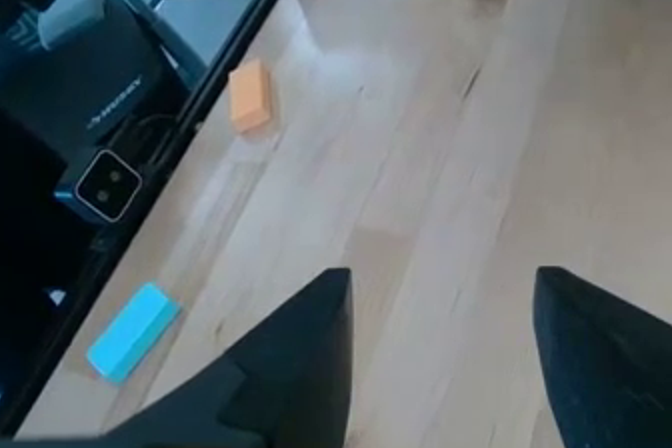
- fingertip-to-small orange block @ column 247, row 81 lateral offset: 13 centimetres left
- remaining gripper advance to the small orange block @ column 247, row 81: 43 centimetres
